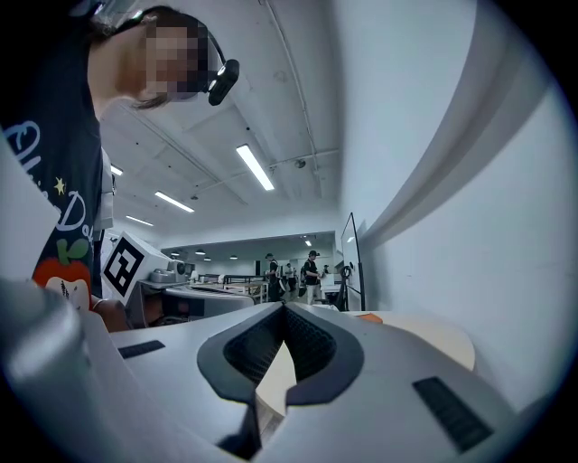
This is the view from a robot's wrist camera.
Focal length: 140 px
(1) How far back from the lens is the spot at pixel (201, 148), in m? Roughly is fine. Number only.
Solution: 2.23
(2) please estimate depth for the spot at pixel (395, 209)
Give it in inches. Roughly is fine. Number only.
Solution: 34
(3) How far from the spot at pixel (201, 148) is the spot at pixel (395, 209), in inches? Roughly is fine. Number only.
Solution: 128
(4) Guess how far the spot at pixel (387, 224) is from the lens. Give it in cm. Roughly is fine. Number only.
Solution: 111
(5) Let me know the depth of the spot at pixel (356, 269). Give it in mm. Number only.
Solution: 1410
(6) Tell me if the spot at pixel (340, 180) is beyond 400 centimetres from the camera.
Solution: no
